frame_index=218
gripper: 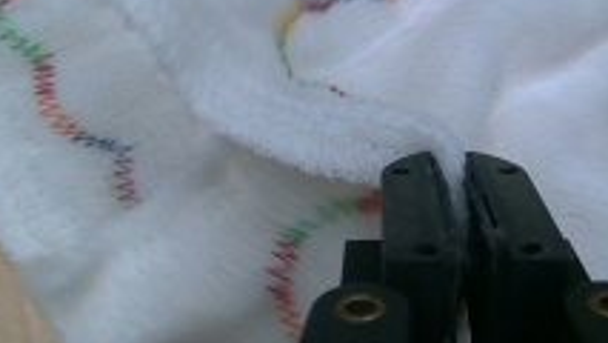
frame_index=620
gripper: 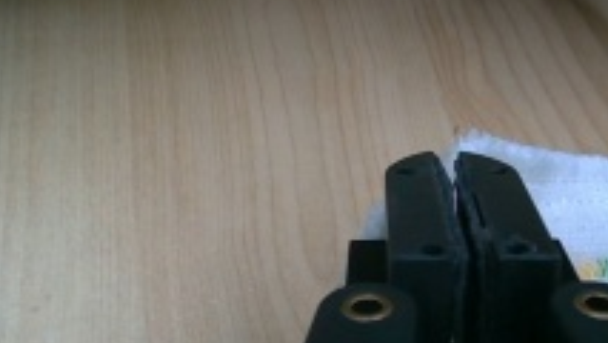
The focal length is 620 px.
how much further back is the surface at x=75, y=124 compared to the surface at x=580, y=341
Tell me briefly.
About 4 inches.

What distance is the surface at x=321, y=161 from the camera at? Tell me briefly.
7 inches or so.

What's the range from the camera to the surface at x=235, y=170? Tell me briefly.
It's about 7 inches away.

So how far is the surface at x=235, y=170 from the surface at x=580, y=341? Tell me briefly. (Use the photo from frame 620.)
Estimated: 5 inches.

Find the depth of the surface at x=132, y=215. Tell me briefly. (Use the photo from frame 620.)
Around 6 inches.

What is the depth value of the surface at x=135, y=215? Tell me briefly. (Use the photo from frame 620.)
Looks like 6 inches.

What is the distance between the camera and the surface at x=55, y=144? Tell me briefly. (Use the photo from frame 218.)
I'd say 5 inches.

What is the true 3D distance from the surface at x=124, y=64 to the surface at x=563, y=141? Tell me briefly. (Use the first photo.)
Somewhere around 4 inches.

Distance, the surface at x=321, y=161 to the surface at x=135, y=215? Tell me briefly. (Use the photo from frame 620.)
2 inches

